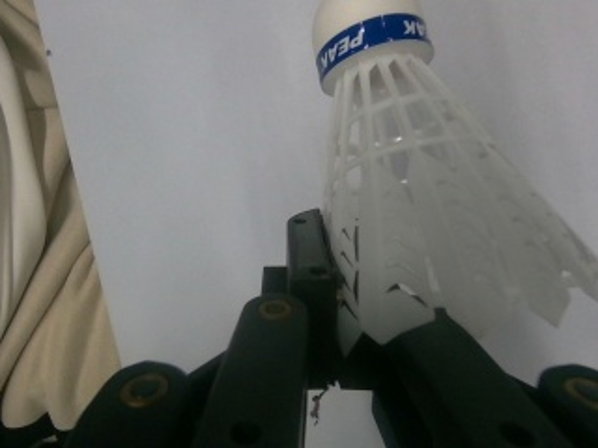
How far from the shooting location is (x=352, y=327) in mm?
77

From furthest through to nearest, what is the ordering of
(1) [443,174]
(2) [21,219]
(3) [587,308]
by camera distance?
(2) [21,219] > (3) [587,308] > (1) [443,174]

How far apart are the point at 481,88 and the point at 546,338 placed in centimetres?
10.0

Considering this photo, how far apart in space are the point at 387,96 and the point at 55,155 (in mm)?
205

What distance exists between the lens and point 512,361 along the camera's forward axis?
16.0 centimetres

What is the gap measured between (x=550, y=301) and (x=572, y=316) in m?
0.108

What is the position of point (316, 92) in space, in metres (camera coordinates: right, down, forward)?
(0.007, -0.053, 0.162)

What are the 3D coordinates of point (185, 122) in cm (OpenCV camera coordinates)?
(-4.6, -4.2, 16.4)

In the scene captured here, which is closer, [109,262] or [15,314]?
[109,262]

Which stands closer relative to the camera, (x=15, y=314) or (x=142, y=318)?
(x=142, y=318)

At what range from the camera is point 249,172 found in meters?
0.163

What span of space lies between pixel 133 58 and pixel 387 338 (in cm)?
15.3

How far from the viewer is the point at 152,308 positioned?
0.540 ft

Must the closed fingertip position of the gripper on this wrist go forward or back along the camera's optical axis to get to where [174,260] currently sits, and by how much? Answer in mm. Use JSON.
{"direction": "forward", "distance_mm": 52}

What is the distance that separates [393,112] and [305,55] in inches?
4.09

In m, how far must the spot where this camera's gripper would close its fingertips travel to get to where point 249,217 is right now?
0.057

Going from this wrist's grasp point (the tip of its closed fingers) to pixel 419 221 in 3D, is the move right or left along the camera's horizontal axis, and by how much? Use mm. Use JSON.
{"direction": "right", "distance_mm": 17}

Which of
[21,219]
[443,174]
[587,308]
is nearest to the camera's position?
[443,174]

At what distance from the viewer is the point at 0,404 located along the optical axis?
22.4cm

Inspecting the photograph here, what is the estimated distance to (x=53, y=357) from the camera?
215mm

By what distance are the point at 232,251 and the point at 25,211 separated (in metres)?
0.124

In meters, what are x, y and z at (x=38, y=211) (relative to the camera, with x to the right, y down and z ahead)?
(-0.138, -0.006, 0.208)

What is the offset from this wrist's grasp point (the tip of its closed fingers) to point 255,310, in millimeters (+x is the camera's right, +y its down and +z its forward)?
(-12, 7, -40)

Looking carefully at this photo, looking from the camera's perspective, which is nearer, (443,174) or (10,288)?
(443,174)

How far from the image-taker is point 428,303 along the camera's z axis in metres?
0.075

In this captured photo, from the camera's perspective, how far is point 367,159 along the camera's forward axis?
72 millimetres

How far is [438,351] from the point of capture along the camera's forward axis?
65 mm
